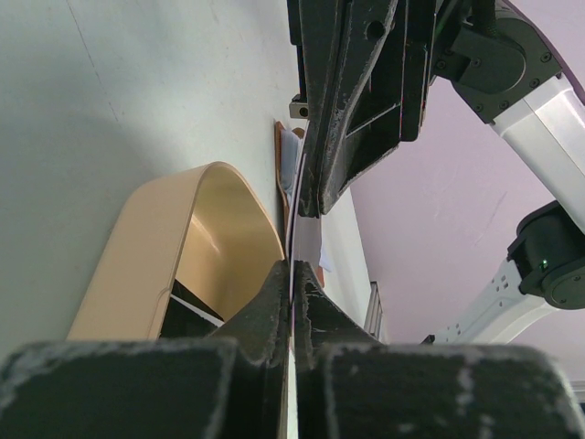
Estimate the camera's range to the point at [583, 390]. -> 79.4 cm.
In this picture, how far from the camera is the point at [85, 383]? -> 3.2 cm.
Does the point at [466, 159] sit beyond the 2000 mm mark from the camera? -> Nope.
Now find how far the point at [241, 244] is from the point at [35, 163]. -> 11.5 cm.
